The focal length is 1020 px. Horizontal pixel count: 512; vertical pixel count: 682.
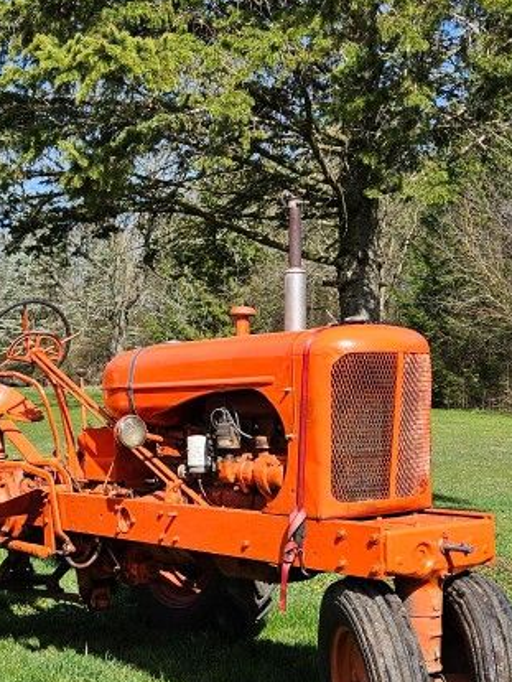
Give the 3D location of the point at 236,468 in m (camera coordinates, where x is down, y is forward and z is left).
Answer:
(0.52, 4.14, 0.08)

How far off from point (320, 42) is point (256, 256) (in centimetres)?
441

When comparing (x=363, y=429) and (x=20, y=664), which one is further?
(x=20, y=664)

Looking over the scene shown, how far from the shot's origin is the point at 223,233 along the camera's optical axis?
36.7ft

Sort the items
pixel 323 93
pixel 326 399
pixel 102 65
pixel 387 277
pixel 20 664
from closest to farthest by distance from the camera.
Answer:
pixel 326 399 → pixel 20 664 → pixel 102 65 → pixel 323 93 → pixel 387 277

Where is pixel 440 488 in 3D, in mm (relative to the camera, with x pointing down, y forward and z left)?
(1928, 13394, -2380)

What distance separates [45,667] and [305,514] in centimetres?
180

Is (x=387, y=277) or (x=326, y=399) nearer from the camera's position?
(x=326, y=399)

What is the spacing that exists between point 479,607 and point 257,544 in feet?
2.64

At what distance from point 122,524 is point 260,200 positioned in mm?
6359

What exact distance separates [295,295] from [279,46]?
454cm

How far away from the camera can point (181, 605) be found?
5516 millimetres

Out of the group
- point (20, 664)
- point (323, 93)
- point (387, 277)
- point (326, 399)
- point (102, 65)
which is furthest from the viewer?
point (387, 277)

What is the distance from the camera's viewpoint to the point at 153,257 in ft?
35.7

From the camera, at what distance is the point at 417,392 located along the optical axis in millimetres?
3957

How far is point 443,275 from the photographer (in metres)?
33.0

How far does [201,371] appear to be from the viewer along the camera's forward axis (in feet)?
14.5

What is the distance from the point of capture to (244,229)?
33.0 ft

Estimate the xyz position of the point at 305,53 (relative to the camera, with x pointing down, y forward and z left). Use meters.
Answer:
(-2.22, 8.06, -0.37)

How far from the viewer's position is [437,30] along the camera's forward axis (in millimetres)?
8342

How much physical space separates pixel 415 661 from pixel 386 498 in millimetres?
741

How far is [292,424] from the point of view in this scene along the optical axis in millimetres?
3842

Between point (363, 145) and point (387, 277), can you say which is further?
point (387, 277)
